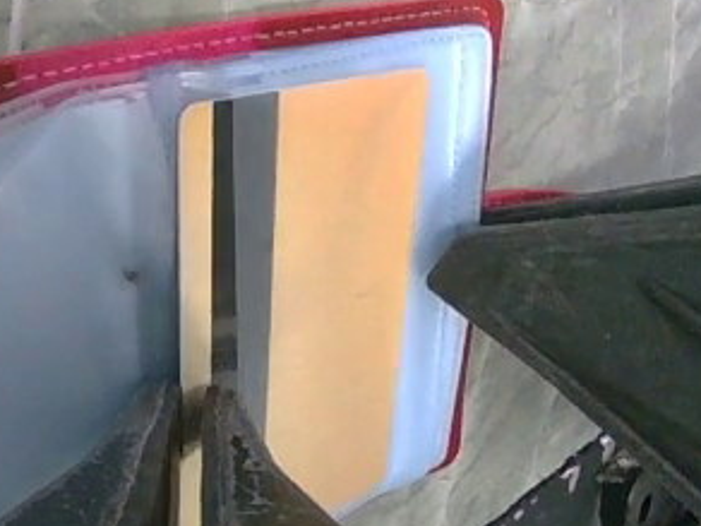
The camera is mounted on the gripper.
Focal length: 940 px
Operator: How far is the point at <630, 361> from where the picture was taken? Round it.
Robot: It's 16 cm away.
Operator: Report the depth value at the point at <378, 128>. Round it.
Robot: Approximately 16 cm.
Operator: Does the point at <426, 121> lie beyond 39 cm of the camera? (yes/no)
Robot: no
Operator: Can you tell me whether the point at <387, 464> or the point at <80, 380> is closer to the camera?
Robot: Should be the point at <80, 380>.
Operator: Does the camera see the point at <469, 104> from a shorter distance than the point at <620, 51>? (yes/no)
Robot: yes
